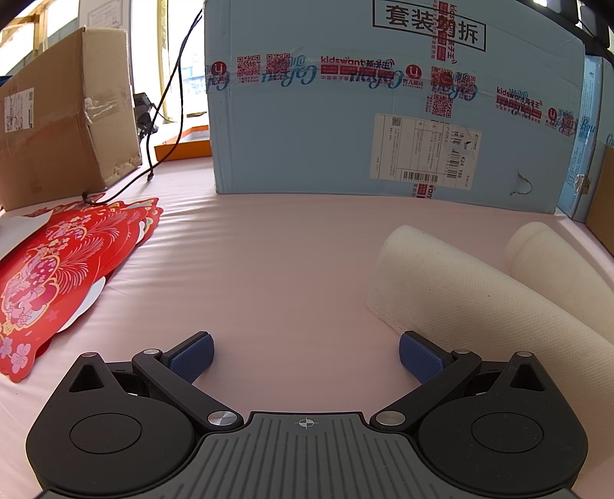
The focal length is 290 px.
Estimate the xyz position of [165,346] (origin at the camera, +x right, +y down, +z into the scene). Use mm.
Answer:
(-85, 49, 151)

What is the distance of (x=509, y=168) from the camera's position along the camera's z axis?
280 mm

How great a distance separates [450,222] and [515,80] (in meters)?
0.201

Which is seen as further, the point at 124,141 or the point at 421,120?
the point at 124,141

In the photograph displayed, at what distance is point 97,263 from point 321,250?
0.202m

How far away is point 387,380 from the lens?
0.137 meters

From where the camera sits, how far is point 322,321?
171 millimetres

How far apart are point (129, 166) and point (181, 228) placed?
30.2 centimetres

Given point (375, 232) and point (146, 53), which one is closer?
point (375, 232)

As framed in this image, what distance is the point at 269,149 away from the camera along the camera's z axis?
0.290 metres

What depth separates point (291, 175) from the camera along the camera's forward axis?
1.010 feet

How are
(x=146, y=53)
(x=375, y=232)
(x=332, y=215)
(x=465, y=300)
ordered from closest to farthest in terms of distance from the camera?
(x=465, y=300) → (x=375, y=232) → (x=332, y=215) → (x=146, y=53)

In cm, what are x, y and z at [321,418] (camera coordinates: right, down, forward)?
(0.3, 3.6, 6.1)

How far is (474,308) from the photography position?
0.112m

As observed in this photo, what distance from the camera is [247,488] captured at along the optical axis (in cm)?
3.9

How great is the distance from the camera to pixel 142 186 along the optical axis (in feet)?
1.213

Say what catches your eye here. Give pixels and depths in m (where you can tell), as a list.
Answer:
- big light-blue carton (384, 108): 0.259 m
- shopping bag (472, 292): 0.113 m
- brown cardboard box (58, 123)

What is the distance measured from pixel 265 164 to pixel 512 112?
0.303m
